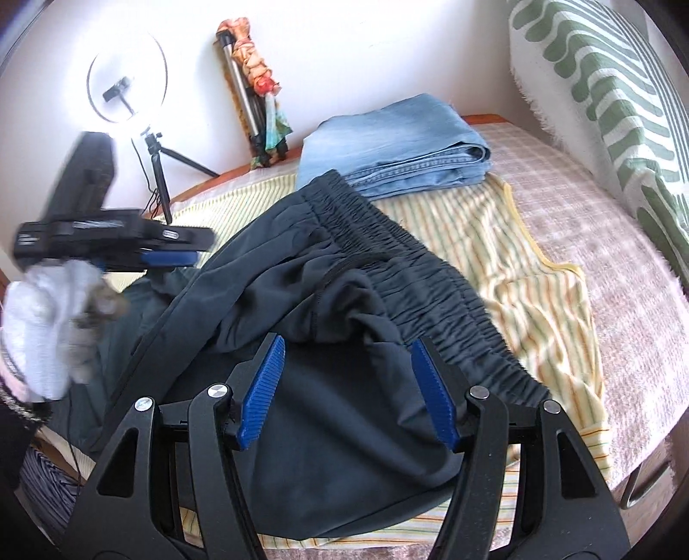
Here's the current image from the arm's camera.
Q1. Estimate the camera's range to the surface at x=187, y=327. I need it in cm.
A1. Around 18.7 centimetres.

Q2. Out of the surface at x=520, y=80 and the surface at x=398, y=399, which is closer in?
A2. The surface at x=398, y=399.

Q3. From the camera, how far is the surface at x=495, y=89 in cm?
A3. Around 41.8 centimetres.

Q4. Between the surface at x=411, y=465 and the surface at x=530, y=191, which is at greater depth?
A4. The surface at x=530, y=191.

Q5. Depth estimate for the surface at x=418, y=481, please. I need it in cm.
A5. Around 10.3 centimetres.

